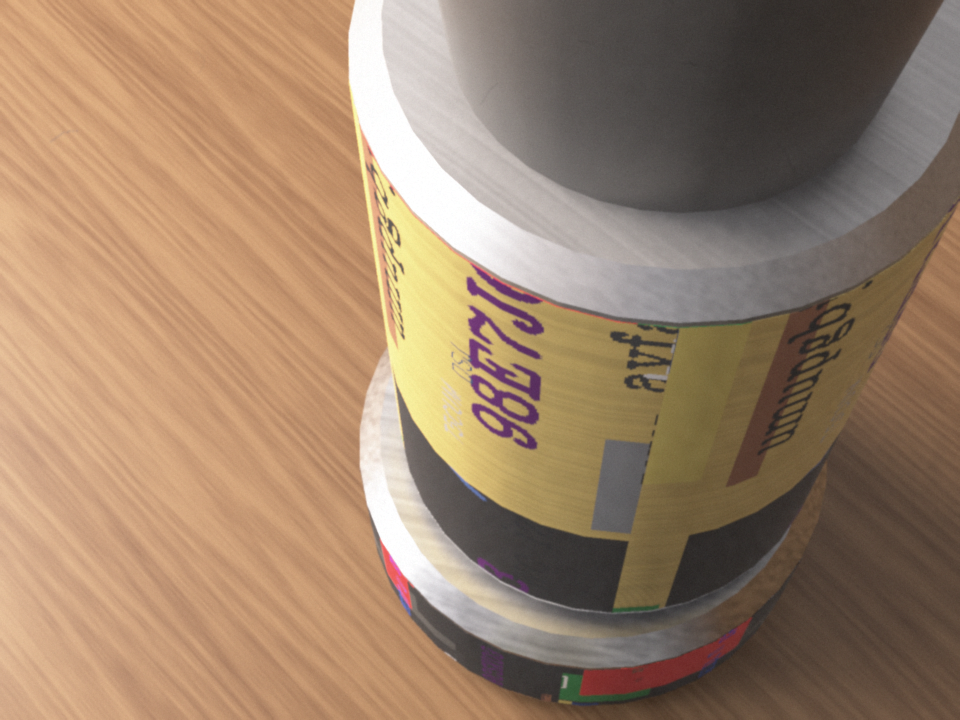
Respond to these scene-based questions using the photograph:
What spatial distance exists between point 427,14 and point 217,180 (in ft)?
0.566

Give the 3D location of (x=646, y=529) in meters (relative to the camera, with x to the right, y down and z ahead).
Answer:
(0.024, 0.024, 0.205)

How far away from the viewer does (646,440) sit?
177mm

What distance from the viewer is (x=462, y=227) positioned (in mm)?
154

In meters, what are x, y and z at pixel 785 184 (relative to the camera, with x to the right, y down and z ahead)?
(0.032, -0.018, 0.151)

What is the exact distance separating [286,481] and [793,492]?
11.6cm

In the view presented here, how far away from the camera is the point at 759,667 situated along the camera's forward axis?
27.6 cm

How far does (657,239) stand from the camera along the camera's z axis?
0.150 m

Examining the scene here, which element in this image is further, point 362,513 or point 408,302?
point 362,513

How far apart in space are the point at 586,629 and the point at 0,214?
16.8cm

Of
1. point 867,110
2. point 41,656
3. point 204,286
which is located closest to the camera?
point 867,110

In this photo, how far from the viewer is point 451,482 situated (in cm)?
22.1

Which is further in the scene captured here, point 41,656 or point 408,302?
point 41,656

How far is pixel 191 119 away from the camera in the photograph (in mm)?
336

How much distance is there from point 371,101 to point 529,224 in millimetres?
25

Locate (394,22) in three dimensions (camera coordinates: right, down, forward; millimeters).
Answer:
(-10, -38, 163)

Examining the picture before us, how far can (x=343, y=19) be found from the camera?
1.143ft

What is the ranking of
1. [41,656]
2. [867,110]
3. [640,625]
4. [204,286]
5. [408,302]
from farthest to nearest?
[204,286] > [41,656] > [640,625] > [408,302] > [867,110]

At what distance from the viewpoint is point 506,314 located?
0.159 m

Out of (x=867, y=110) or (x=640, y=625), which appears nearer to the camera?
(x=867, y=110)

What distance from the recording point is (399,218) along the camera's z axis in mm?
164

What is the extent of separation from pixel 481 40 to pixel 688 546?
0.100 meters

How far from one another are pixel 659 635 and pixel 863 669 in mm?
55
